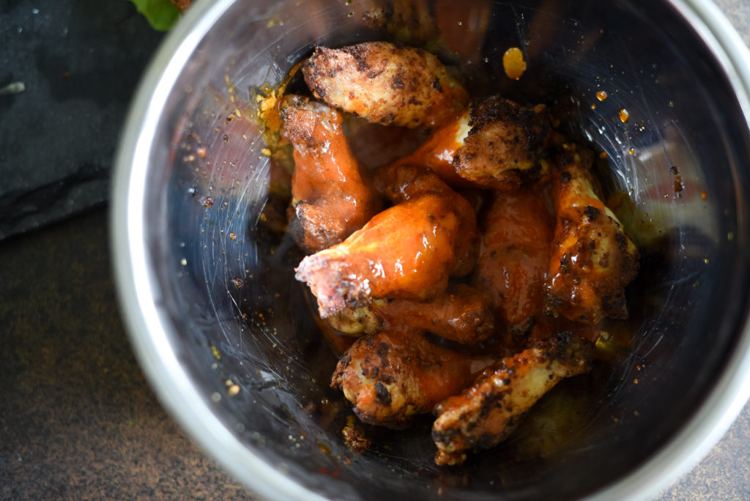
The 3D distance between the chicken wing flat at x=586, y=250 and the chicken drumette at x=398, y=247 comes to 8.8 cm.
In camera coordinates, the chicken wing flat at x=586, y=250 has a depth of 35.5 cm.
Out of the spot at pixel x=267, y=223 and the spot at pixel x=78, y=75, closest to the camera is the spot at pixel x=267, y=223.
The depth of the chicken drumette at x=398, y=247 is 35.0 cm.
